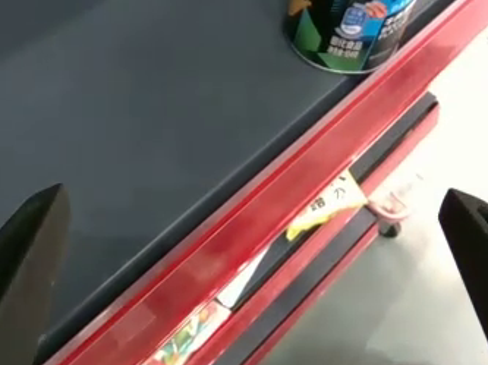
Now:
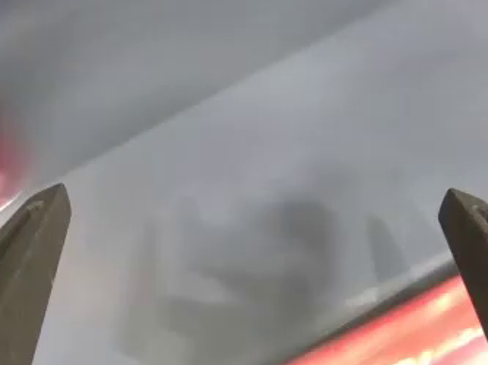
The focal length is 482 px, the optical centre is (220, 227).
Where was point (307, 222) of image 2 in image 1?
hidden
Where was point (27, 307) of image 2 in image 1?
on the gripper
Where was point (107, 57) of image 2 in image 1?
out of view
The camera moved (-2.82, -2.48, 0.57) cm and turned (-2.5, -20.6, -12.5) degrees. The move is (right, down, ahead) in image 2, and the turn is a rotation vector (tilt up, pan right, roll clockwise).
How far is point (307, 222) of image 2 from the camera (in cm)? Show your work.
Same point in image 1: hidden, so can't triangulate
Estimated depth: about 22.6 cm
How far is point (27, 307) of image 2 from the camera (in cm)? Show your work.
Same point in image 1: it moves with the camera, so can't triangulate
Estimated depth: about 9.8 cm
